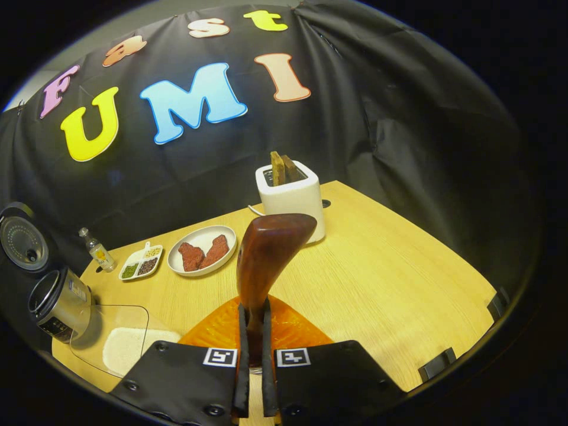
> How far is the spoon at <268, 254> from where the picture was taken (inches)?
3.3 in, roughly.
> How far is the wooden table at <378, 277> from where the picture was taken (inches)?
11.0 in, roughly.
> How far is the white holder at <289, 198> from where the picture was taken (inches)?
13.1 in, roughly.
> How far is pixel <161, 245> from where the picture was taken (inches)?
21.1 in, roughly.
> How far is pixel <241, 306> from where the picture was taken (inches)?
4.1 in, roughly.
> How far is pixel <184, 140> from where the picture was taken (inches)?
21.9 in, roughly.
